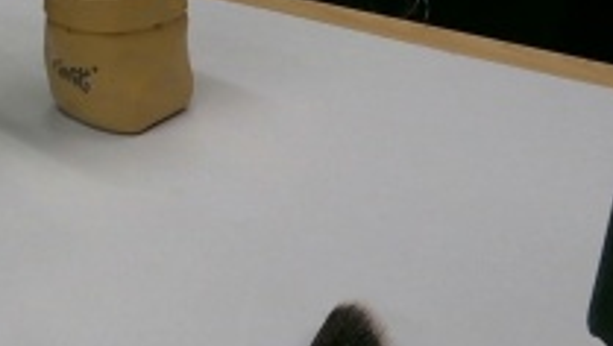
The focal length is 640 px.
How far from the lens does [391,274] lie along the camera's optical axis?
0.25m

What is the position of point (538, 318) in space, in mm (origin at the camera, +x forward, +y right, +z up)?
(234, 80, -51)

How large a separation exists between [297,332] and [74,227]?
0.365 feet

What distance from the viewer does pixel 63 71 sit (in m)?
0.33

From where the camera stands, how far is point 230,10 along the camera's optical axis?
0.52 meters

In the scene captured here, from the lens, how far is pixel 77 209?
27.7 cm

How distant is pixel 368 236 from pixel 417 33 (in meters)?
0.31

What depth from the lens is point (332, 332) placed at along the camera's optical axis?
0.20 meters

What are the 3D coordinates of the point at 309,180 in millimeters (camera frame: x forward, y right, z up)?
(306, 0, -4)

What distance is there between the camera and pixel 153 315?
224mm

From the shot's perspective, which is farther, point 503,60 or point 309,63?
point 503,60

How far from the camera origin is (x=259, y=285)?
241 mm

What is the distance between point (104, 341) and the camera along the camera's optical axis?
0.21m

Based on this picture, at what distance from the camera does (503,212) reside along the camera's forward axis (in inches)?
11.36

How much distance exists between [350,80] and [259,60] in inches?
2.59

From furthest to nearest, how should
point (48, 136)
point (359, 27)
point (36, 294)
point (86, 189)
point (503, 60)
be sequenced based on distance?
point (359, 27), point (503, 60), point (48, 136), point (86, 189), point (36, 294)

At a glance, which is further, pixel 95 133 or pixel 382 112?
pixel 382 112

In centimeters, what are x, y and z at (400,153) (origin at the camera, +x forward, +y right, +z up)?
(33.0, 4.6, 0.9)

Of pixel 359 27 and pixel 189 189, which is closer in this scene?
pixel 189 189

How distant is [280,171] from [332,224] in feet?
0.16

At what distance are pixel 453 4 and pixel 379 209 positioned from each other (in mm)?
1821

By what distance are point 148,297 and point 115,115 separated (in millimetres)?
130

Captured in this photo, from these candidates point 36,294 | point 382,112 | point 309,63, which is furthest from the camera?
point 309,63
